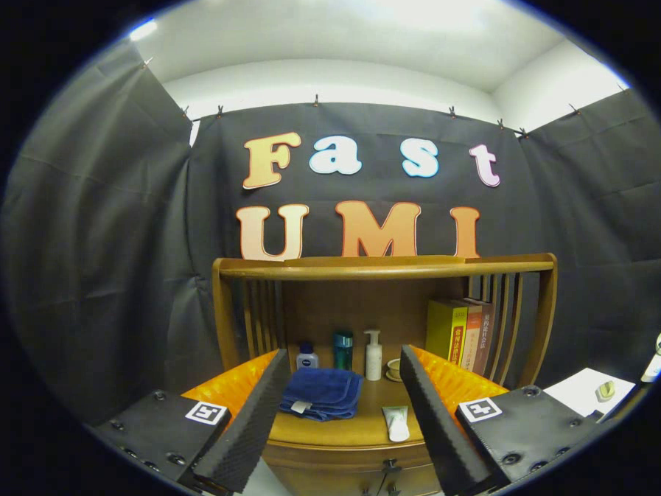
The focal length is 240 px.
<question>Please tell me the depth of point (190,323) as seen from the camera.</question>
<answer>91.0 cm</answer>
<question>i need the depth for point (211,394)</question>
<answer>8.3 cm</answer>
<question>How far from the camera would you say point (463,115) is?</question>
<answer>148.7 cm</answer>
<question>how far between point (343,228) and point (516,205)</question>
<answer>131.4 cm</answer>
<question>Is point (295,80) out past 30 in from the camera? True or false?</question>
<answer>true</answer>
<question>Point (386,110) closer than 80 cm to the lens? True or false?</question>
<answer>false</answer>
